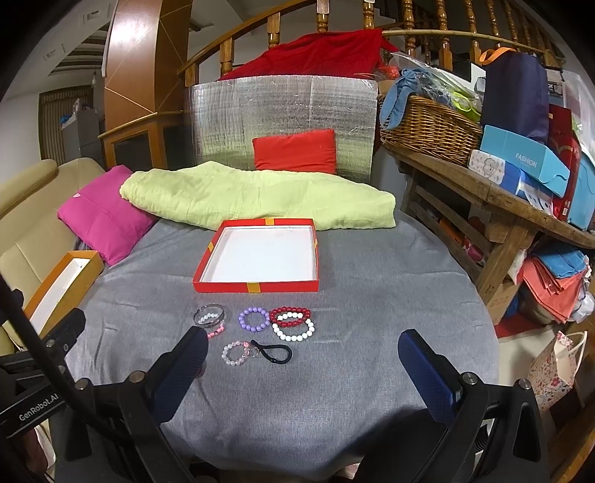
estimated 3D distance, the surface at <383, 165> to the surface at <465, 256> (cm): 66.8
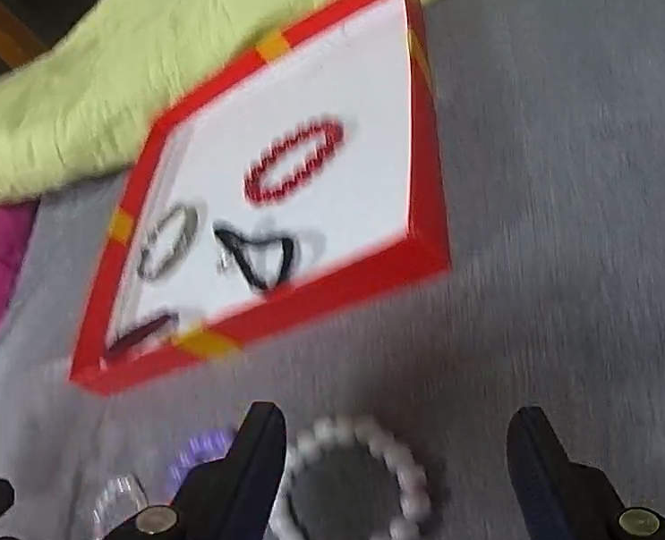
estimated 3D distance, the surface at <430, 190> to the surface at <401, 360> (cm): 7.3
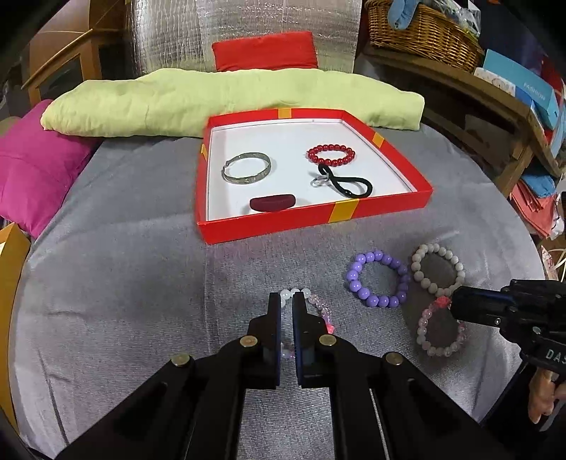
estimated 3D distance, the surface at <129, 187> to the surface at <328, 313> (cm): 30.2
